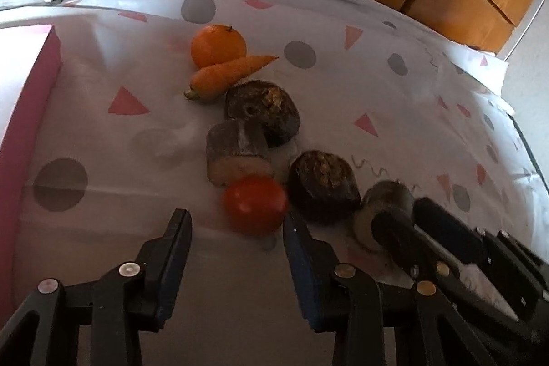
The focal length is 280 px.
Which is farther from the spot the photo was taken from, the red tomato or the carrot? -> carrot
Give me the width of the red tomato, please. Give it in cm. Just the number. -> 2.8
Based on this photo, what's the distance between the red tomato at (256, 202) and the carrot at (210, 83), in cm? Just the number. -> 8.0
